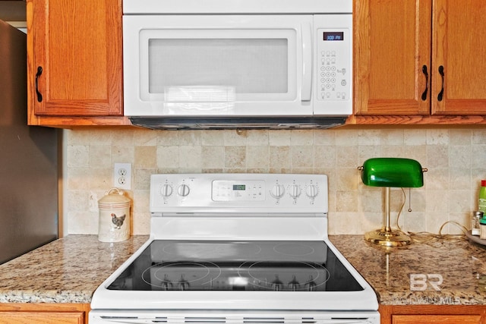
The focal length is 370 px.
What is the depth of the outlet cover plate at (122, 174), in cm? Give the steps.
Edges: (122, 162), (122, 189)
Real size ≈ 12.2 cm
Size in the image = 189 - 162 = 27 px
Distance from the camera = focal length * real size / size in the image = 370 * 12.2 / 27 = 167.2 cm
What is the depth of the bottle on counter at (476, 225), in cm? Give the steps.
Edges: (478, 211), (474, 235)
Real size ≈ 10.4 cm
Size in the image = sqrt((478 - 474)^2 + (235 - 211)^2) = 24 px
Distance from the camera = focal length * real size / size in the image = 370 * 10.4 / 24 = 160.3 cm
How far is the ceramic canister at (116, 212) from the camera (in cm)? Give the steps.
Edges: (114, 188), (114, 242)
Real size ≈ 23.0 cm
Size in the image = 242 - 188 = 54 px
Distance from the camera = focal length * real size / size in the image = 370 * 23.0 / 54 = 157.6 cm
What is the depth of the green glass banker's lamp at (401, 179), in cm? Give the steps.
Edges: (392, 157), (392, 247)
Real size ≈ 35.4 cm
Size in the image = 247 - 157 = 90 px
Distance from the camera = focal length * real size / size in the image = 370 * 35.4 / 90 = 145.5 cm
